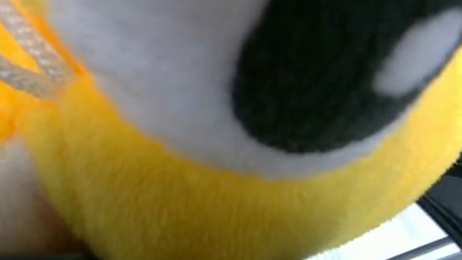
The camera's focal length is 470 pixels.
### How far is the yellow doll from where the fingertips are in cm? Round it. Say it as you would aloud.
Ten centimetres

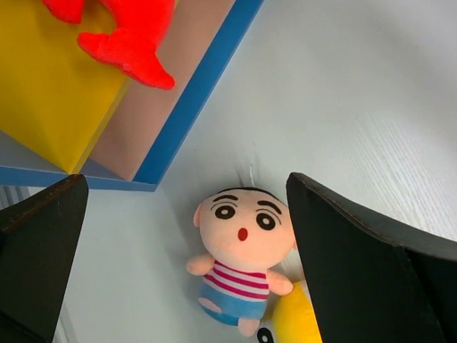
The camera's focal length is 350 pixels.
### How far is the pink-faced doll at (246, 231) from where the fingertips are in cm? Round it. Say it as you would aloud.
Twenty-seven centimetres

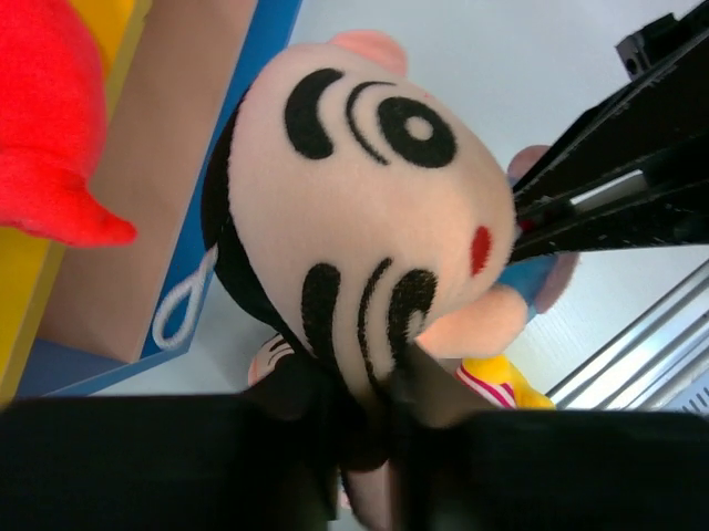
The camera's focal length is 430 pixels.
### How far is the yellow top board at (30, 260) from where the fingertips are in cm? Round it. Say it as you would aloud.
Fourteen centimetres

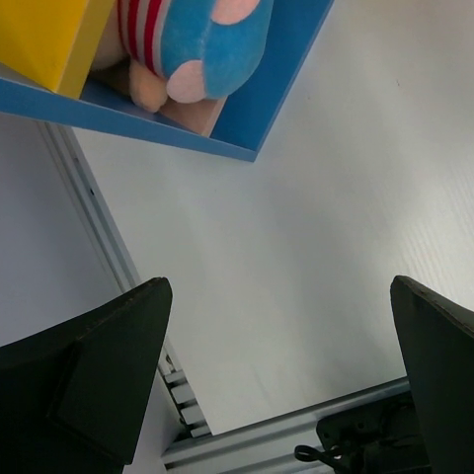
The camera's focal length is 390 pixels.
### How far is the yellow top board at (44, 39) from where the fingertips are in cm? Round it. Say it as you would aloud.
Thirteen centimetres

